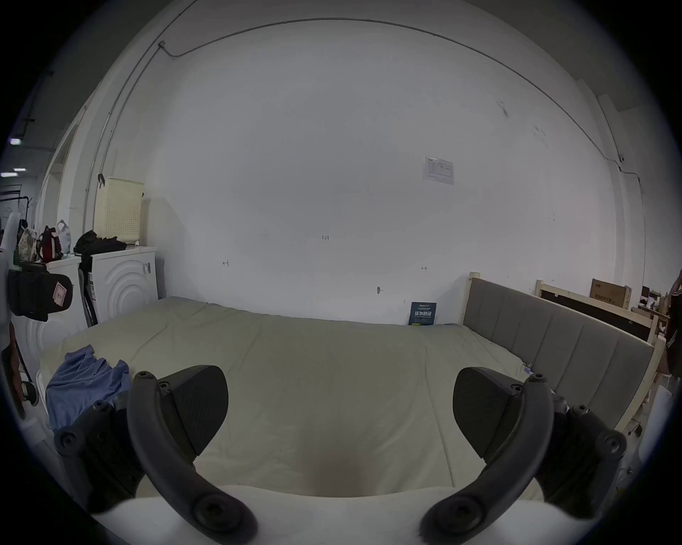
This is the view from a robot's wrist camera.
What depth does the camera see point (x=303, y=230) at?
Roughly 114.1 cm from the viewpoint.
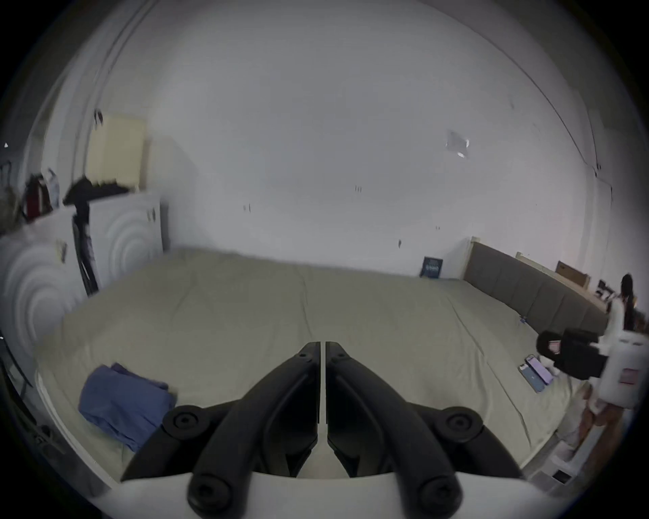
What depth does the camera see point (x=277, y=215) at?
Roughly 111.1 cm from the viewpoint.
